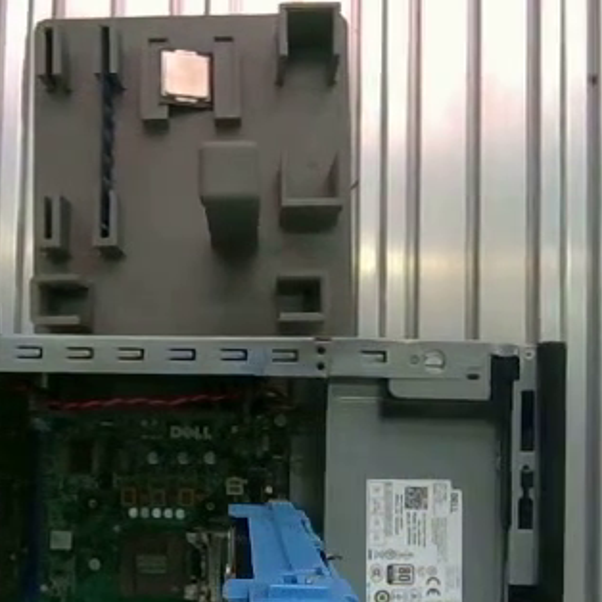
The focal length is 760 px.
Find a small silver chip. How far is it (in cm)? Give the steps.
Position in the image: (186, 68)
Endpoints: (185, 50), (185, 104)
Size in pixels = 104 − 50 = 54 px
Actual size ≈ 3.5 cm
Distance from the camera = focal length × actual size / size in pixels = 760 × 3.5 / 54 = 49.3 cm
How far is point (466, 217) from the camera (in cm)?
50.7
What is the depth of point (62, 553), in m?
0.480
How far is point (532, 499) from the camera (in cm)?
32.8
